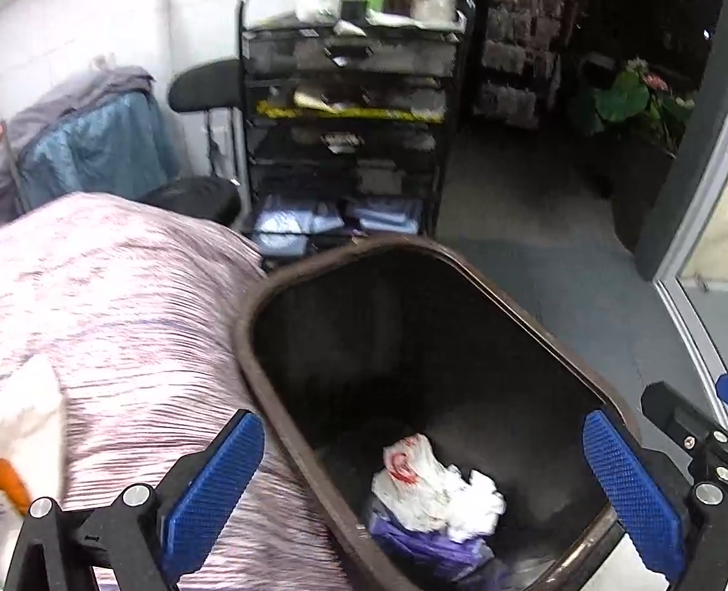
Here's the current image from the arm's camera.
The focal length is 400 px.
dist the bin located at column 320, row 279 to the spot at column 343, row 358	11.4 cm.
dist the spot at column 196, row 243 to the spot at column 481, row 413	32.3 cm.
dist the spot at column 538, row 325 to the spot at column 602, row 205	192.6 cm.
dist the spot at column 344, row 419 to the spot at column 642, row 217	166.7 cm.
